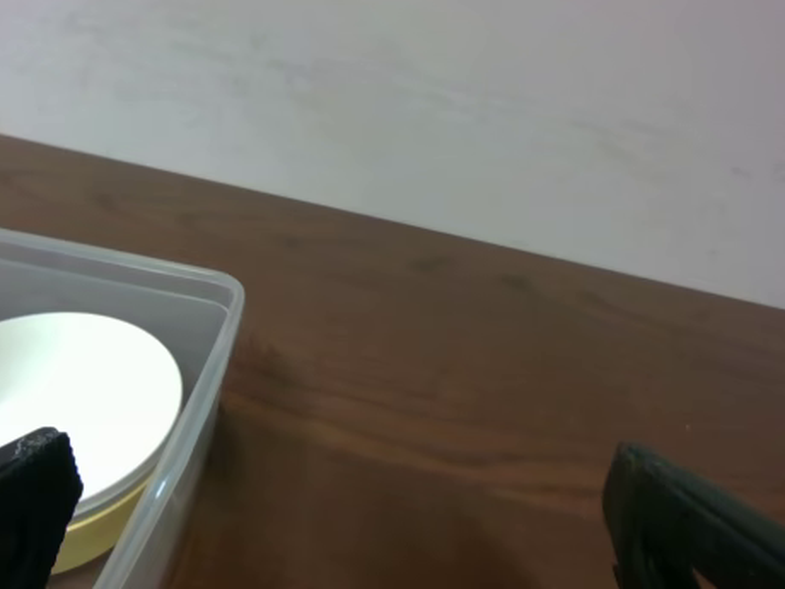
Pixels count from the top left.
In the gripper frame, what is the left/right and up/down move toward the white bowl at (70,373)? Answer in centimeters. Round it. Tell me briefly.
Go 13 centimeters left and 9 centimeters down.
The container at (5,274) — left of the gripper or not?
Yes
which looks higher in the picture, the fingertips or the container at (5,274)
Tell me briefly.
The container at (5,274) is higher in the picture.
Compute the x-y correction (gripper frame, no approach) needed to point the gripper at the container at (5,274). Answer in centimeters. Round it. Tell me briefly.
It's 17 centimeters left and 4 centimeters down.
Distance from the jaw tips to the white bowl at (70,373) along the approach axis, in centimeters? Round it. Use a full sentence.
The along-axis distance from the fingertips to the white bowl at (70,373) works out to 16 centimeters.
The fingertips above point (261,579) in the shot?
Yes.
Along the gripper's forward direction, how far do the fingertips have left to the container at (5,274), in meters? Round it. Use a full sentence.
Along the gripper's pointing direction, the container at (5,274) lies ahead of the fingertips by 0.19 meters.
